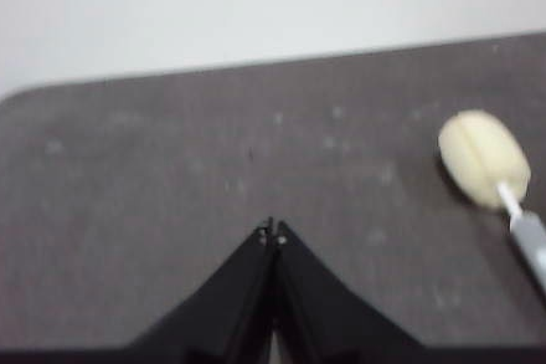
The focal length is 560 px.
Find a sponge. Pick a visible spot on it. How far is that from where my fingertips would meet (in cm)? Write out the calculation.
Where the fingertips would meet: pixel (272, 241), depth ≈ 13.3 cm
Sponge: pixel (482, 154), depth ≈ 41.0 cm
Forward = object depth - fingertip depth = 41.0 - 13.3 = 27.7 cm
Right of the fingertips ≈ 15.2 cm
Down from the fingertips ≈ -0.7 cm
Distance = √(forward² + right² + down²) = √(27.7² + 15.2² + (-0.7)²) = 31.6 cm
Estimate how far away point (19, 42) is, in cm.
76.7
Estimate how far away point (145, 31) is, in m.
0.763
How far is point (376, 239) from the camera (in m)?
0.399
